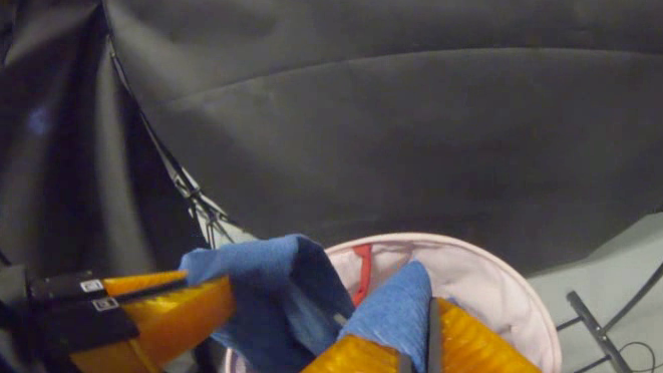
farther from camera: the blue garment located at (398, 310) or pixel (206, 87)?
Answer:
pixel (206, 87)
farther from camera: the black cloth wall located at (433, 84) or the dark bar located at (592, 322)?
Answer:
dark bar
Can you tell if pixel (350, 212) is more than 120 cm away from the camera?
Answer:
no
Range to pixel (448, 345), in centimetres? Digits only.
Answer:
9.6
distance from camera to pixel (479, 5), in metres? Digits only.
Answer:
0.343
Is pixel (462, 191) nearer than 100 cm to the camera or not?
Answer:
yes
